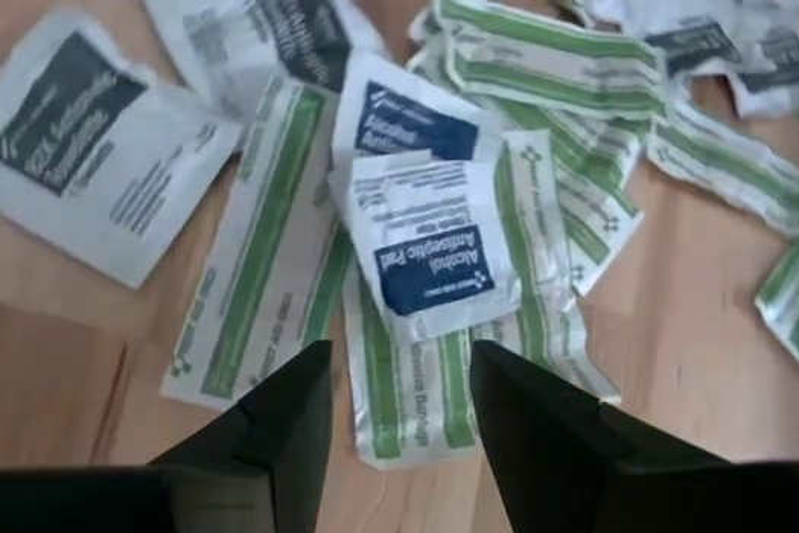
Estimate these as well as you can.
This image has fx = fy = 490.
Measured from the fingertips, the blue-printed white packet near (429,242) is 3.4 centimetres away.
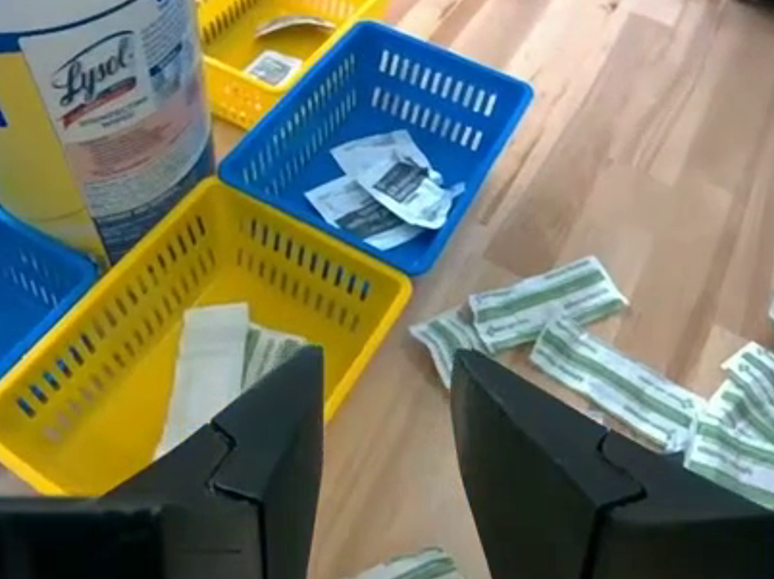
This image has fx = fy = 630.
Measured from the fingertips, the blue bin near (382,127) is 31.2 centimetres away.
